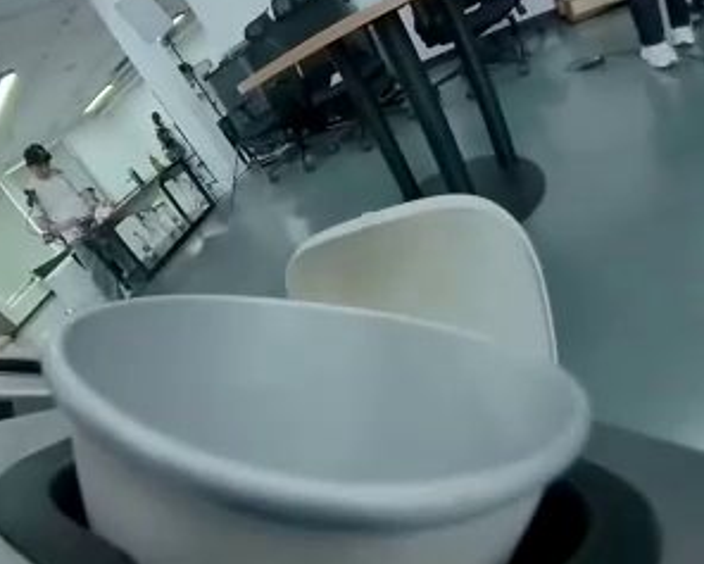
range offset pixel <267, 129> behind pixel <545, 67> - 2.0 ft.
pixel <172, 260> distance from pixel <267, 129> - 3.9 ft.
Euclidean pixel <595, 227>–pixel <170, 243> - 9.0 ft.
